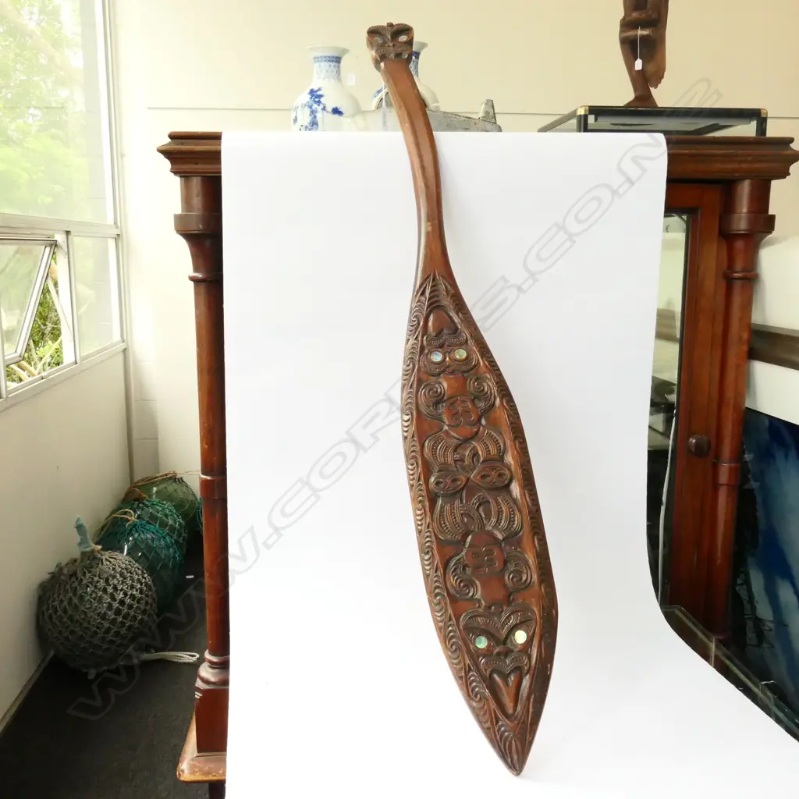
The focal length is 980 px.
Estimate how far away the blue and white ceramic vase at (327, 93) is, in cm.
203.5
